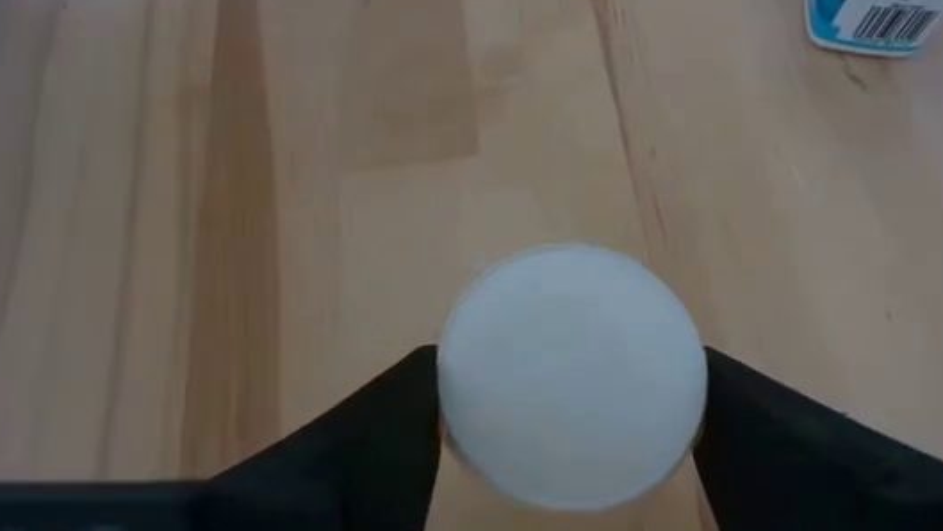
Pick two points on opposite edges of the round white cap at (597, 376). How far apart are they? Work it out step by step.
Physical size ≈ 4.3 cm
Endpoints: (439, 376), (705, 376)
Size in the image = 705 - 439 = 266 px
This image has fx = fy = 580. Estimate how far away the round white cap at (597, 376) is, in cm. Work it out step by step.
Distance = focal length * physical size / size in the image = 580 * 4.3 / 266 = 9.4 cm
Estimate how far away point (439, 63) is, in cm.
20.2
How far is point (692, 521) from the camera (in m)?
0.147
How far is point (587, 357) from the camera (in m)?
0.092
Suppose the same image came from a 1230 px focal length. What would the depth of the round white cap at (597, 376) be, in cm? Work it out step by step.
Distance = focal length * physical size / size in the image = 1230 * 4.3 / 266 = 19.9 cm
